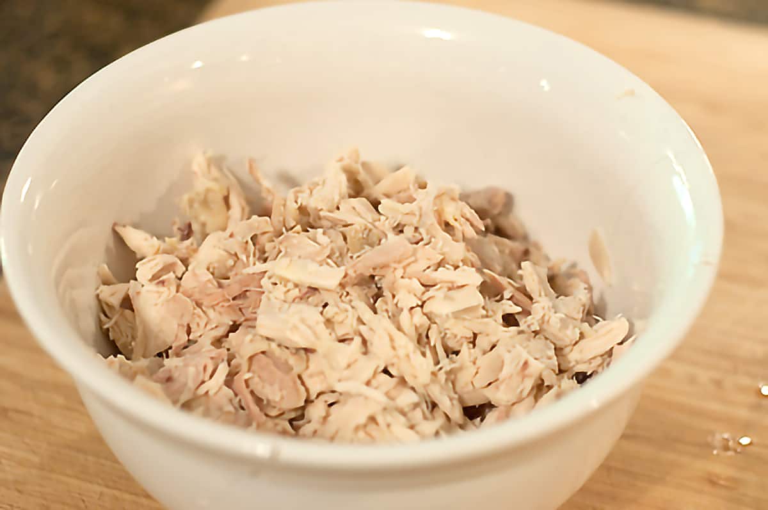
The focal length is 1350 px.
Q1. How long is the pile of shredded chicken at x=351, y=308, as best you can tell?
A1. 15.5 cm

